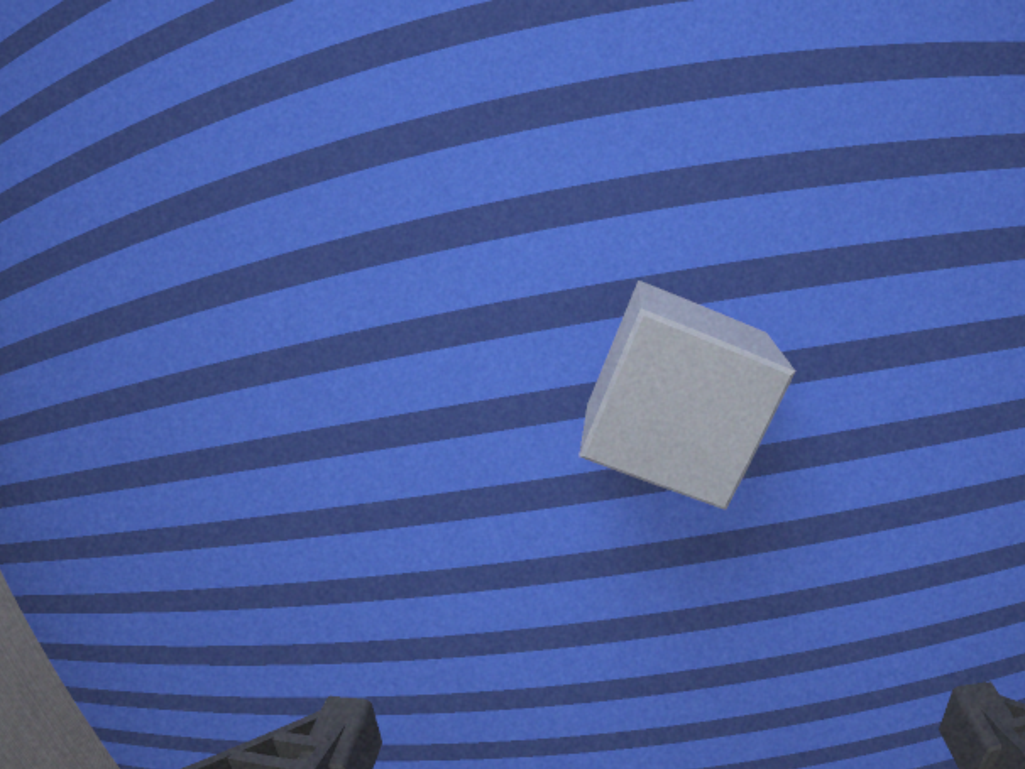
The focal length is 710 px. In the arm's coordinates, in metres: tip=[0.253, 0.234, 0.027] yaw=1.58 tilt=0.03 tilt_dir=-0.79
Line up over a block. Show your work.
Block: at (684, 396)
Where the gripper would land: (651, 449)
Gap right in the image ≈ 0.005 m
Gap up in the image ≈ 0.029 m
Image right, in the arm's axes = (cos(yaw), sin(yaw)) = (cos(1.58), sin(1.58)) = (-0.009, 1.000)
Image up, in the arm's axes = (-sin(yaw), cos(yaw)) = (-1.000, -0.009)
Move = gap right * image right + gap up * image up = 0.005 * (-0.009, 1.000) + 0.029 * (-1.000, -0.009) = (-0.029, 0.005) m
Goal = tip + move = (0.253, 0.234) + (-0.029, 0.005) = (0.224, 0.239) m
Length of the move = sqrt((-0.029)^2 + 0.005^2) = 0.029 m
Already lined up (within 0.02 m)? 0.029 >= 0.02, so no
